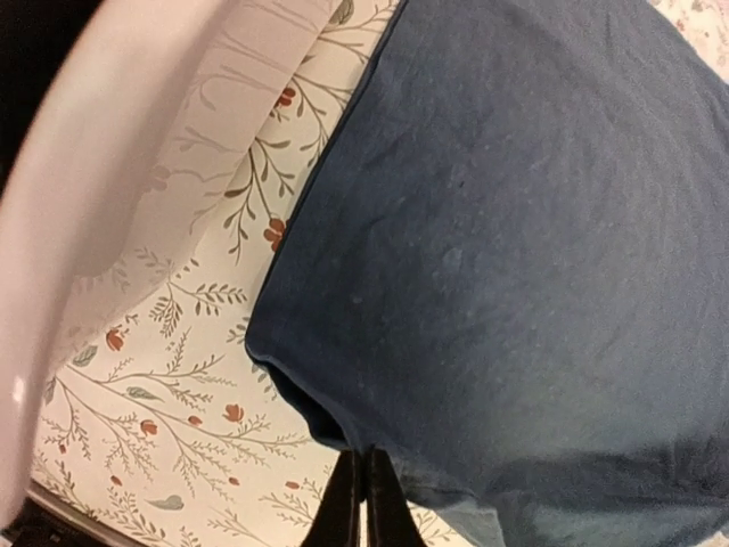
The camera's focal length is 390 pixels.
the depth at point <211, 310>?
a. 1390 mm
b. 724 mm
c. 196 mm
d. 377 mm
c. 196 mm
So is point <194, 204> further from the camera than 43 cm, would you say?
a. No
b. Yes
a. No
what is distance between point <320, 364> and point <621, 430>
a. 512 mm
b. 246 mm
b. 246 mm
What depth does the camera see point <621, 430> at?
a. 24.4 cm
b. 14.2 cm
a. 24.4 cm
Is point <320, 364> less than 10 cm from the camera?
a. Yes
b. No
b. No
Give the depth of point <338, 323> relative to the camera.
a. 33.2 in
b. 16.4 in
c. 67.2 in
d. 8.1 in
d. 8.1 in
